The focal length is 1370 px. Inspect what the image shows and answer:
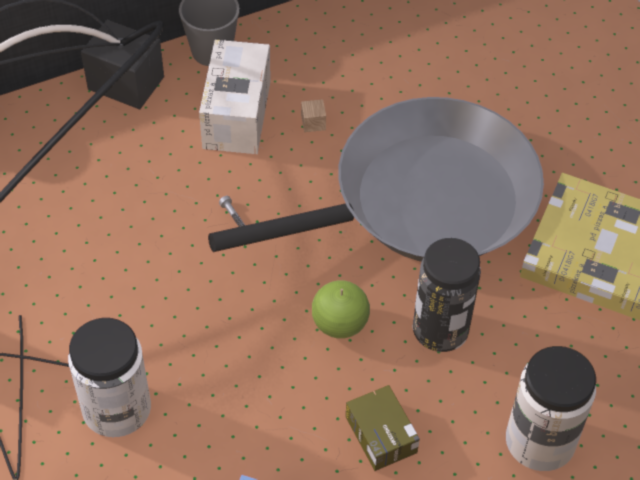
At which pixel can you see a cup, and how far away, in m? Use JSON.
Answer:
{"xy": [206, 19], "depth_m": 1.752}

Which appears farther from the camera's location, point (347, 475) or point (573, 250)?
point (573, 250)

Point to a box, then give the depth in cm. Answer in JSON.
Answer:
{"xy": [235, 97], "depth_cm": 162.6}

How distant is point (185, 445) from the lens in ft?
4.711

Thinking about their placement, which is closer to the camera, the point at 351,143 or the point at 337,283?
the point at 337,283

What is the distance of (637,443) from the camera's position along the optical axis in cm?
144.6

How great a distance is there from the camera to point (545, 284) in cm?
155.7

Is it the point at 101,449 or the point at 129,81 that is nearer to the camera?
the point at 101,449

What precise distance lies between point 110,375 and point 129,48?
49.2cm

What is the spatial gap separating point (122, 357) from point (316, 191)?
0.387 m

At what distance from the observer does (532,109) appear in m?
1.714

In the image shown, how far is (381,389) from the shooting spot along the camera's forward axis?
1.439m

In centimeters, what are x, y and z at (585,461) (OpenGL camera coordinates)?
(27.9, -23.2, -143.2)

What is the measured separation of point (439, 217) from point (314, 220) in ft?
0.525

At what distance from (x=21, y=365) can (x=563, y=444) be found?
584 millimetres

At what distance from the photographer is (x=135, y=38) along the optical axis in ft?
5.413

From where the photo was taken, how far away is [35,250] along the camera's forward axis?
5.175ft

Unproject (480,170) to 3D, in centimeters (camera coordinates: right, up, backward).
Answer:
(19.4, 8.4, -165.1)

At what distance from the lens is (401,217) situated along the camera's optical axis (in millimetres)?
1608
